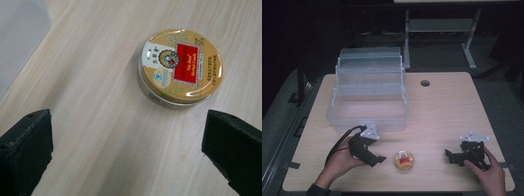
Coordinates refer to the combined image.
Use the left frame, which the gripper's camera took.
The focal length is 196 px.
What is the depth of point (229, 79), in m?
0.19
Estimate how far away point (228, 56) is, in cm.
19.8
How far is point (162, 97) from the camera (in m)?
0.16
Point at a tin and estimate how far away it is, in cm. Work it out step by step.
Position in the image: (180, 67)
Edge pixels: (139, 68), (221, 68)
Size in the image = 221 - 139 = 82 px
True size ~ 7.0 cm
Depth = focal length * true size / size in the image = 196 * 7.0 / 82 = 16.7 cm
